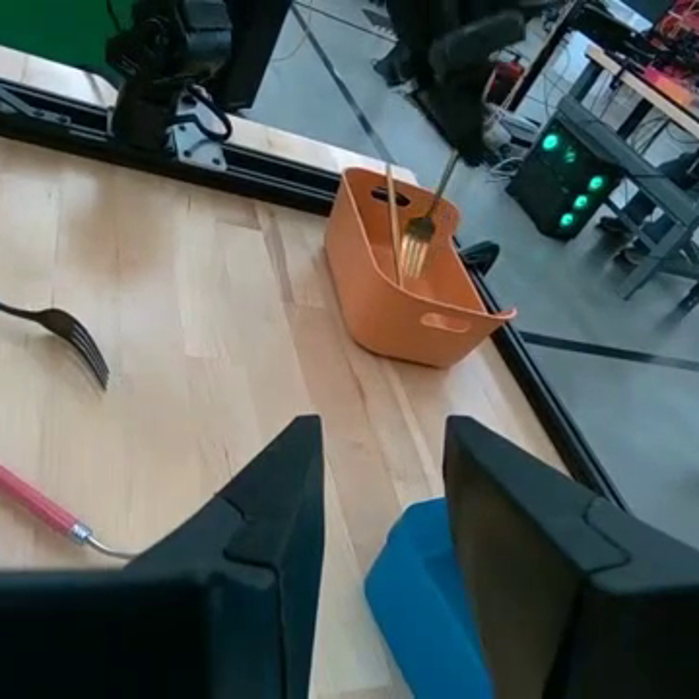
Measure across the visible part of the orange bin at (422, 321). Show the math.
Real size ≈ 22.0 cm
Opposite edges: (346, 169), (455, 362)
Size in pixels = √((455 - 346)² + (362 - 169)²) = 222 px
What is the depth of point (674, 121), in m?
3.08
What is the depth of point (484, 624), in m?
0.09
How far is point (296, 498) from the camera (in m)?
0.07
